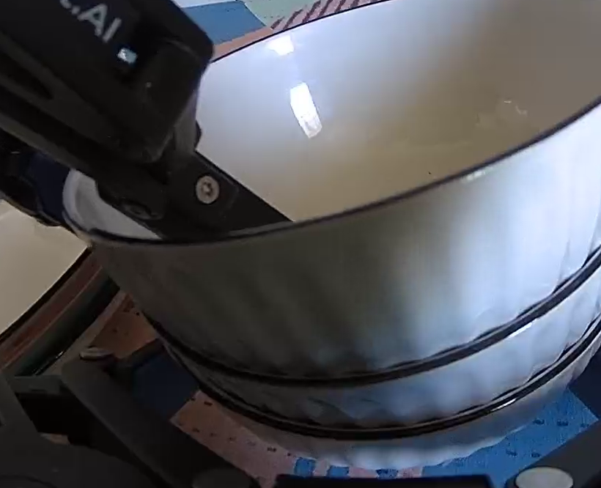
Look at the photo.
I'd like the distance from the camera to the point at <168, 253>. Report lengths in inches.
2.5

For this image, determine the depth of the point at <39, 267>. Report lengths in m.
0.225

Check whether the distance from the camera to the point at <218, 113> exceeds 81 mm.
yes

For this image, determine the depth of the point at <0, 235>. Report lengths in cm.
25.3

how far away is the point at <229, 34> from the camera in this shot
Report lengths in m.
0.428

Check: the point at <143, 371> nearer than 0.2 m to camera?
yes

